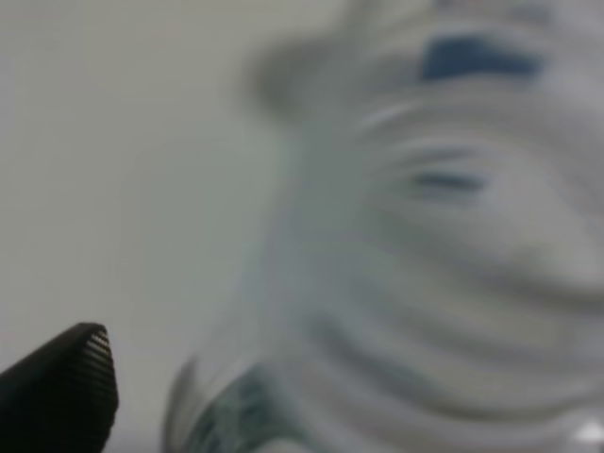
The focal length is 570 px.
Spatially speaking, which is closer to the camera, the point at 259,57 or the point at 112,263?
the point at 112,263

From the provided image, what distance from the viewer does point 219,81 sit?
1.005 feet

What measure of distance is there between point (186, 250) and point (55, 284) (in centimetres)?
4.9

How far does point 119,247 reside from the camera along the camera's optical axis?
0.739 feet

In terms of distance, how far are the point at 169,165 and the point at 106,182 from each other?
0.092 ft

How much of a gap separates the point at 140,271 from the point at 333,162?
0.103m

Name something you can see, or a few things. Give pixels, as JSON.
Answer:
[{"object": "bottle", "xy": [425, 256]}]

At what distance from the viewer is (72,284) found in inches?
8.35

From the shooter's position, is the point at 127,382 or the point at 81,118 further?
the point at 81,118

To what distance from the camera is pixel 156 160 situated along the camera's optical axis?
261 mm

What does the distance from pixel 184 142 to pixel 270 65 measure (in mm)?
80

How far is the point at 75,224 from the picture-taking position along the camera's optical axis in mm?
232

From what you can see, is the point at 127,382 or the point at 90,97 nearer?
the point at 127,382

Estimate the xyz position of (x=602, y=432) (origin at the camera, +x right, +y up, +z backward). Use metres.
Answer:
(0.097, -0.068, -0.187)

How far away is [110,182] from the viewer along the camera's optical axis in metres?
0.249

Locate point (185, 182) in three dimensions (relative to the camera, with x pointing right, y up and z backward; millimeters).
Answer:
(-51, 18, -253)

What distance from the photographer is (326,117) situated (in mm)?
293

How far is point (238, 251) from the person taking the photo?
0.755 feet
